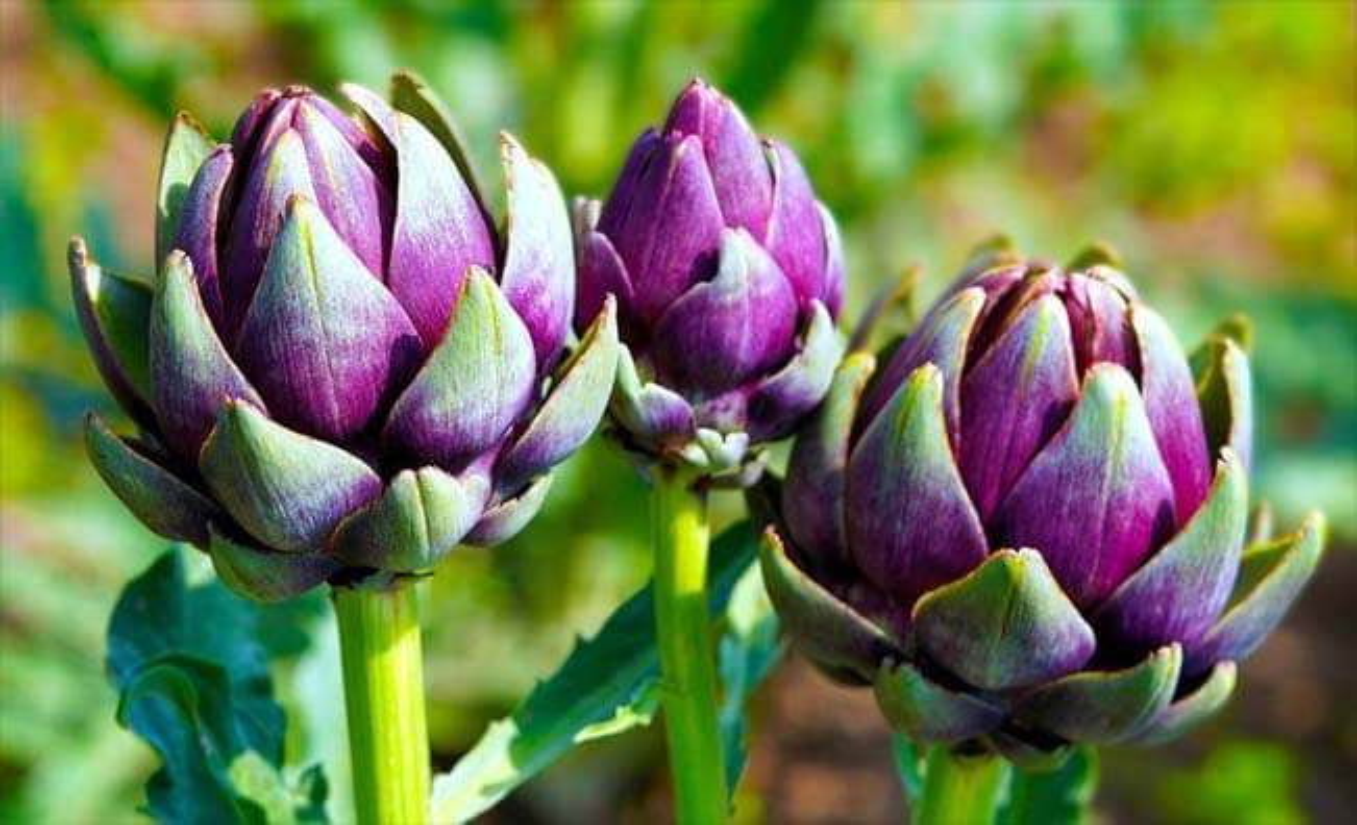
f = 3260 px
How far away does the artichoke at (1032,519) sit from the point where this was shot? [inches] 22.2 in
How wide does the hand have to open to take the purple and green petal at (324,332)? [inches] 1.1 in
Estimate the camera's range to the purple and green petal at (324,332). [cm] 53.2 cm
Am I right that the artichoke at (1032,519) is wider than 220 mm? no
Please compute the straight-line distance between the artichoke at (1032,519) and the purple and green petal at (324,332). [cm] 12.8 cm
